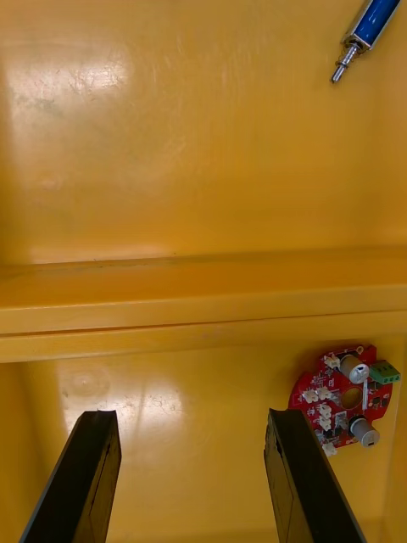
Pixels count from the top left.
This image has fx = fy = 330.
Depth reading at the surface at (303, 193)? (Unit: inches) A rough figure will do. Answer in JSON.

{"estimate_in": 9}

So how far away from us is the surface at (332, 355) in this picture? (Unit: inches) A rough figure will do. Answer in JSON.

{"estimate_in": 10}

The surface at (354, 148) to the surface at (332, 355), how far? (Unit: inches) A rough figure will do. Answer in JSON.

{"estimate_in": 6}

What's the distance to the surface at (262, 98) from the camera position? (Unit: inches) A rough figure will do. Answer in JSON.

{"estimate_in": 8}

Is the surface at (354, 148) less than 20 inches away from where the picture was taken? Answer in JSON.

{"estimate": true}

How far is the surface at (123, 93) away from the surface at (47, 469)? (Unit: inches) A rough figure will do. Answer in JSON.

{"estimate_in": 12}

